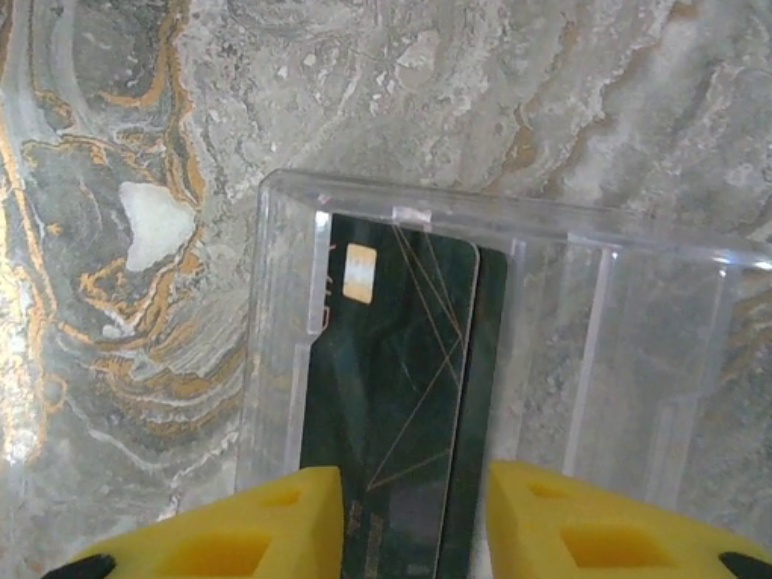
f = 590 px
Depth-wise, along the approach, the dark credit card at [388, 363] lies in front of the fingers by 26 millimetres.
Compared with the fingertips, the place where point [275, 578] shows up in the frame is lower.
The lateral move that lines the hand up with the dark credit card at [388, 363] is 4 millimetres to the left.
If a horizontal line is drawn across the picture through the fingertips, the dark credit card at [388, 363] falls above it.
